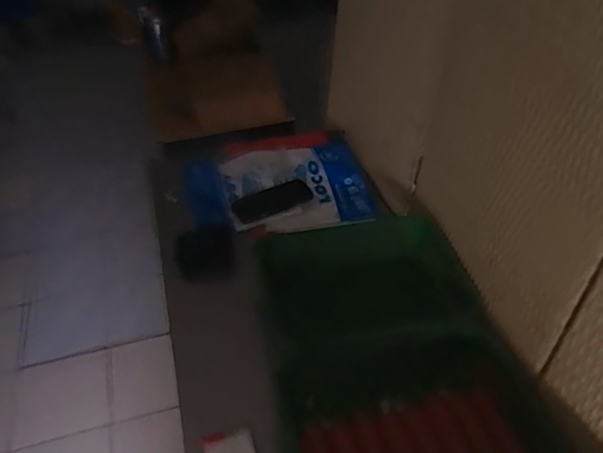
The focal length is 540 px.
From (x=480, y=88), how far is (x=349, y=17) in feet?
1.363

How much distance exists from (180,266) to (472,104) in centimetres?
70.6

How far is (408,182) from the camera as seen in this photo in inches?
48.13

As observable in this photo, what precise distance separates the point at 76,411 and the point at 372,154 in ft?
4.028

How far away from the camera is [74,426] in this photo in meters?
1.657

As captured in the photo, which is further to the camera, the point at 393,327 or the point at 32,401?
the point at 32,401

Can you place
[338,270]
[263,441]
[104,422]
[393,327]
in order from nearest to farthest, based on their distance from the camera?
[263,441] → [393,327] → [338,270] → [104,422]

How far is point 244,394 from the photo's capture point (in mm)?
856

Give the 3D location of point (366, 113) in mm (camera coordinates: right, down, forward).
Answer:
(154, -268, 1283)

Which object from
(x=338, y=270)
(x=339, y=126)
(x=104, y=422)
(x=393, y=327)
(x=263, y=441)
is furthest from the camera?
(x=104, y=422)

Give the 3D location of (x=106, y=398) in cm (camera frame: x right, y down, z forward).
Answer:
(-62.2, 54.8, 172.4)

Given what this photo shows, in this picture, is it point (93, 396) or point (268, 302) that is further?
point (93, 396)

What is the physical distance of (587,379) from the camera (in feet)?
2.203

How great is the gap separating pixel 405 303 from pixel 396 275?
0.191ft

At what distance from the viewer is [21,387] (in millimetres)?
1773

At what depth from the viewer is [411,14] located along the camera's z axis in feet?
3.859

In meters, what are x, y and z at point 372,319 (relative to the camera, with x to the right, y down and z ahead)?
(0.119, 0.157, 0.910)

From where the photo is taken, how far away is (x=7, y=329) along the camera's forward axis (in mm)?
1914

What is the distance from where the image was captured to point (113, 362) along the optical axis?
5.979 feet

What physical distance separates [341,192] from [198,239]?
1.158 ft

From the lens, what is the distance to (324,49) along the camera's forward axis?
5.427 ft

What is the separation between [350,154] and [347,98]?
0.490 feet

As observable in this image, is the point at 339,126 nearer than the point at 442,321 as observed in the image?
No
